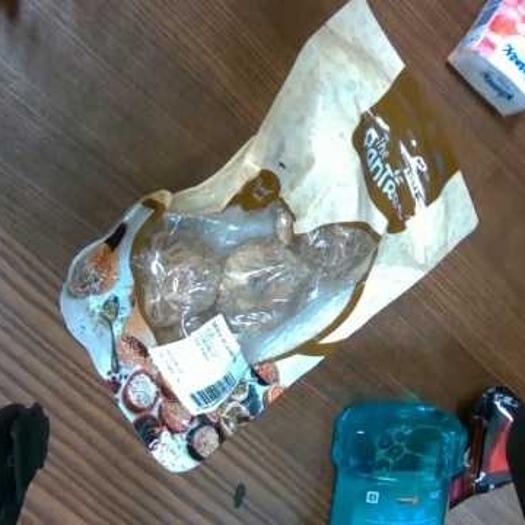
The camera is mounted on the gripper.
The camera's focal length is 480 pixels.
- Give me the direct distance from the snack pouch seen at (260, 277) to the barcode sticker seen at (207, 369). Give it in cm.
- The distance is about 5.1 centimetres.
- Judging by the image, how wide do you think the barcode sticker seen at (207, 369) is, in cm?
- Best guess: 4.0 centimetres.
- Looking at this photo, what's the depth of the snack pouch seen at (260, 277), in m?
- 0.220 metres, roughly.
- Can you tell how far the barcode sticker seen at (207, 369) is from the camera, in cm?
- Depth: 22.6 centimetres.
